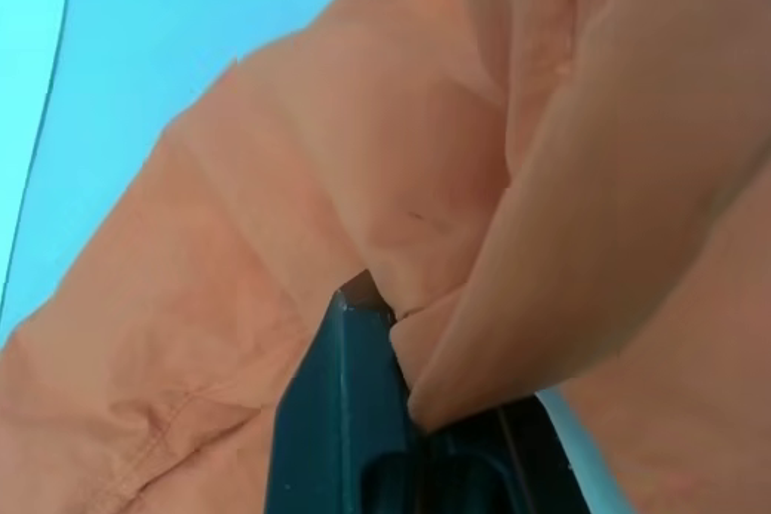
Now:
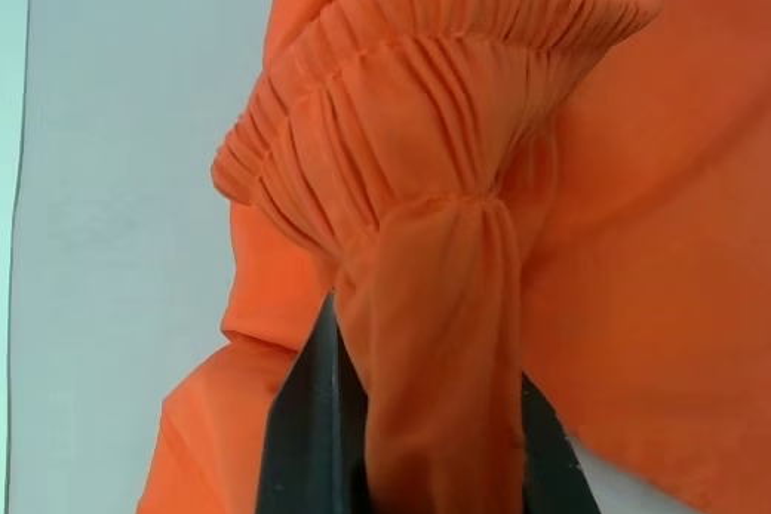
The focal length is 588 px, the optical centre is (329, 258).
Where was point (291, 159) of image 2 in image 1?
moved
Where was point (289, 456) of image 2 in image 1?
on the gripper
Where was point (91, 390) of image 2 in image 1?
[138, 26]
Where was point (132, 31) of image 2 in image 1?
out of view
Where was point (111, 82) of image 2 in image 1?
out of view
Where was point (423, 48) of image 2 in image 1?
moved
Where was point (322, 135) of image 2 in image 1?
moved
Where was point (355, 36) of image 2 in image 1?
moved
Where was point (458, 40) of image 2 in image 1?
moved
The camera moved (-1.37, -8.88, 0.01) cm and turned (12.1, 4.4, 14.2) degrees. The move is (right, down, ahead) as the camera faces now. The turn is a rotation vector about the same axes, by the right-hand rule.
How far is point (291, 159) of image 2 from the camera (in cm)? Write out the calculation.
In image 1: it moved, so can't triangulate
Estimated depth ≈ 7.3 cm
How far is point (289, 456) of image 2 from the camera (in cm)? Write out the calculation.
In image 1: it moves with the camera, so can't triangulate
Estimated depth ≈ 6.2 cm
